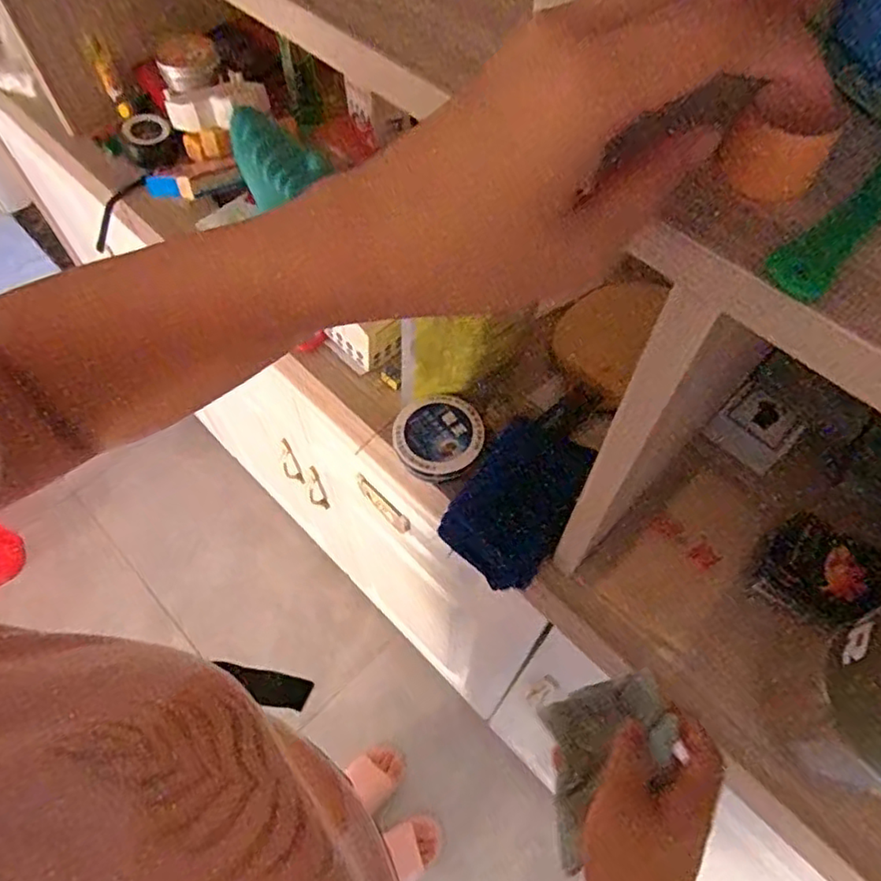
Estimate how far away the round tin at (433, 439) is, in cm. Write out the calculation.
Opposite edges: (392, 439), (485, 439)
Actual span ~ 7.7 cm
Apparent span = 485 - 392 = 93 px
Focal length ~ 630 px
Distance from the camera = focal length * actual span / apparent span = 630 * 7.7 / 93 = 52.2 cm
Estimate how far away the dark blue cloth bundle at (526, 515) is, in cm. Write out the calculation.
Opposite edges: (589, 448), (491, 588)
Actual span ~ 13.8 cm
Apparent span = sqrt((589 - 491)**2 + (588 - 448)**2) = 171 px
Distance from the camera = focal length * actual span / apparent span = 630 * 13.8 / 171 = 50.8 cm
